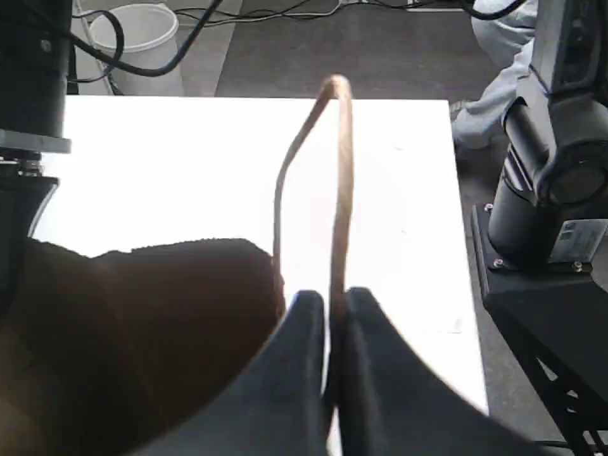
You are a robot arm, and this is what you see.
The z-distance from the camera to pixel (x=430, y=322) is 532 millimeters.
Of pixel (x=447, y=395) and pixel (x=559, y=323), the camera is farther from pixel (x=559, y=323).
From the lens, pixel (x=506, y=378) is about 1286 millimeters away.
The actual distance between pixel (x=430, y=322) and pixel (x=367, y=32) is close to 1971 millimeters.
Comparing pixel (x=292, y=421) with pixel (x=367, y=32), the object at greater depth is pixel (x=367, y=32).
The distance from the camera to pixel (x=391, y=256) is 584 millimeters.
